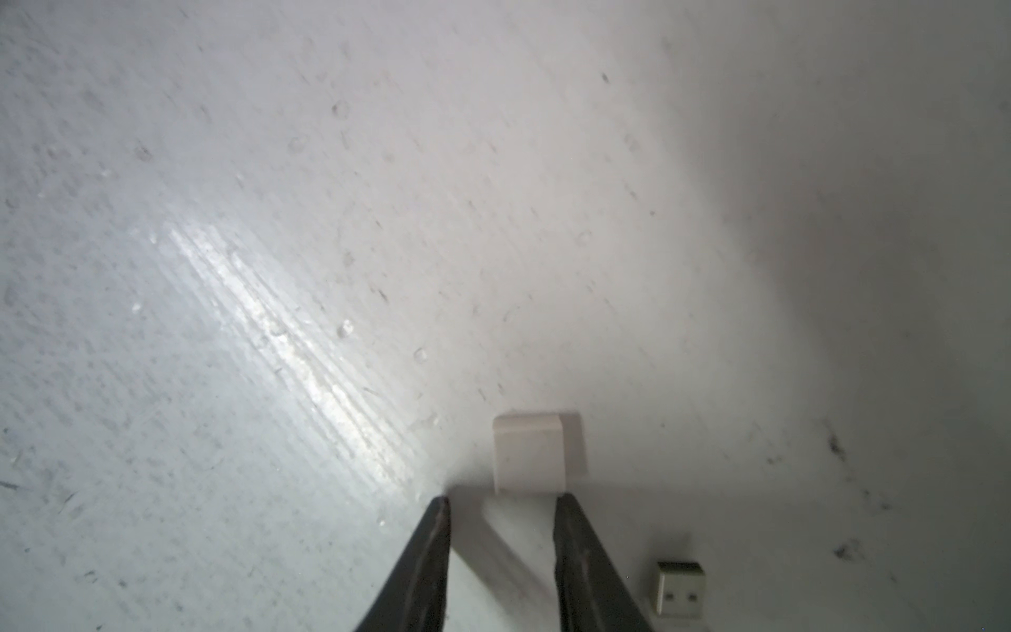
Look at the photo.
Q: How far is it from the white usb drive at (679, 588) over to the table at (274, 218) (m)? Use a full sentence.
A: The straight-line distance between the white usb drive and the table is 0.135 metres.
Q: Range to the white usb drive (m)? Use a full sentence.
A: The distance between the lens and the white usb drive is 0.094 metres.
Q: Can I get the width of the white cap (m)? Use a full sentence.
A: From the image, the width of the white cap is estimated at 0.018 metres.
